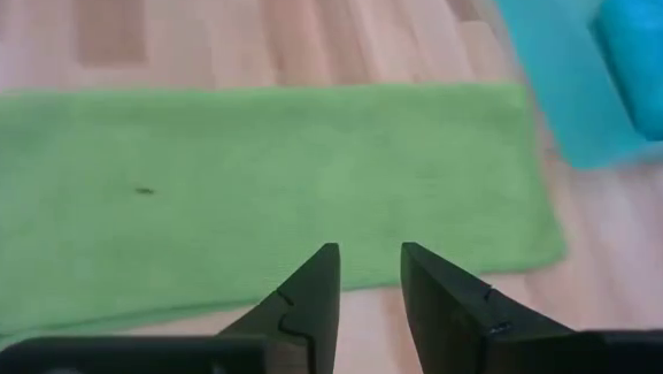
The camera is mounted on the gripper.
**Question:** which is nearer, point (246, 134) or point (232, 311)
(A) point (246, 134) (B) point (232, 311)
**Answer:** B

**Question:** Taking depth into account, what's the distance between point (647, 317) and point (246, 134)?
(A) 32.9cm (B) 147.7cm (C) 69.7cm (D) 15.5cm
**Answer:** A

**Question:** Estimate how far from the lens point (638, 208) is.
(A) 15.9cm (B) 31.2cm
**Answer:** B

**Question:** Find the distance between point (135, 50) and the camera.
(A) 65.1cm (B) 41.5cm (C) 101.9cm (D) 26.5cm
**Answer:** D

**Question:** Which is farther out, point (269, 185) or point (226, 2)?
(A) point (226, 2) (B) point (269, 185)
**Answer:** A

